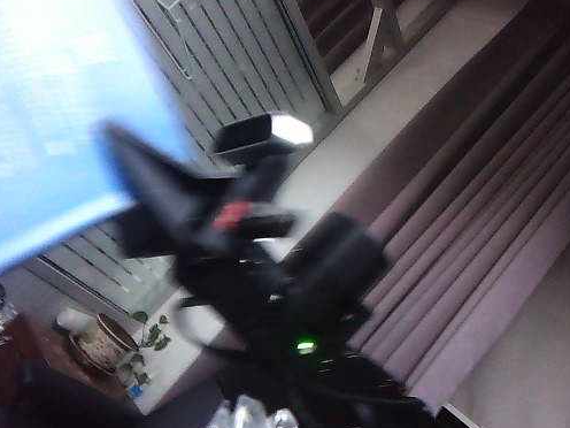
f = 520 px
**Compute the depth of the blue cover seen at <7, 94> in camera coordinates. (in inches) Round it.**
around 10in

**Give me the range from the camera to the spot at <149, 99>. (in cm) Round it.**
around 30cm

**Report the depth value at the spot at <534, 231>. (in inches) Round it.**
around 53in

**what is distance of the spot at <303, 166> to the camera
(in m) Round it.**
around 1.77m

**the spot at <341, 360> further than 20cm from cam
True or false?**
true

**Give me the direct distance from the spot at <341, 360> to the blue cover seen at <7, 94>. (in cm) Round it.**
around 26cm

